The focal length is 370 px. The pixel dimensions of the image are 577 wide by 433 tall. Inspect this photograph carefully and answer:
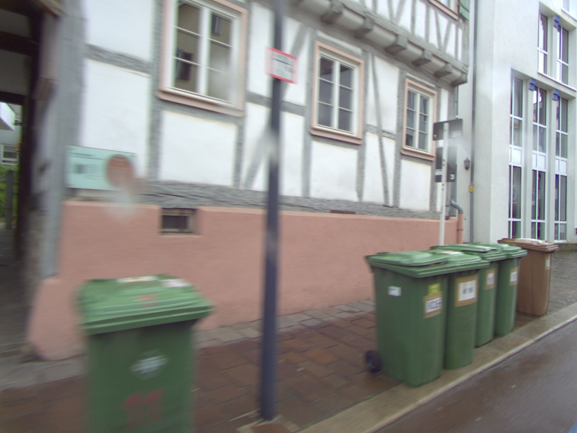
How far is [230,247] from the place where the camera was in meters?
4.66

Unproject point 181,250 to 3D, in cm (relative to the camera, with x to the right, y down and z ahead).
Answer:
(-121, 37, 430)

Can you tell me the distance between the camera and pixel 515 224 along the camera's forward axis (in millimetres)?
14256

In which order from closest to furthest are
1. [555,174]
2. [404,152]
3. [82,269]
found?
1. [82,269]
2. [404,152]
3. [555,174]

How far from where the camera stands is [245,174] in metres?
4.91

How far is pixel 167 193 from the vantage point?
4.34m

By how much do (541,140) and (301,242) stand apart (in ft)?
42.5

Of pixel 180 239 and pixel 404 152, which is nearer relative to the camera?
pixel 180 239

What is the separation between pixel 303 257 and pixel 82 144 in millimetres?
2995

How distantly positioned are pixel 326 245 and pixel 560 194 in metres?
13.8

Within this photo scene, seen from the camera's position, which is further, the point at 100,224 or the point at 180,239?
the point at 180,239

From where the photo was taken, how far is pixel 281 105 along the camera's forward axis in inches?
106

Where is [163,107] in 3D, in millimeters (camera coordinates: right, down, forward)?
(-1422, -1201, 4301)

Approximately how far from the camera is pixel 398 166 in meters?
6.69

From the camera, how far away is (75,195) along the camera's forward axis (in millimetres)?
3846

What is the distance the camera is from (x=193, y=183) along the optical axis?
448 cm

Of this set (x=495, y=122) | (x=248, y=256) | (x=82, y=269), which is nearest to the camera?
(x=82, y=269)

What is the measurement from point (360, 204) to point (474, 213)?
25.2 feet

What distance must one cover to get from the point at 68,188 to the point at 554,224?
1597cm

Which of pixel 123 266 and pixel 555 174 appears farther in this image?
pixel 555 174

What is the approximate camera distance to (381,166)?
6400 millimetres

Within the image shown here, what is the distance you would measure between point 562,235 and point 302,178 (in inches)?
577

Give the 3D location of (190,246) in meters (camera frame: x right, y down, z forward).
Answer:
(-1.13, 0.33, 4.37)
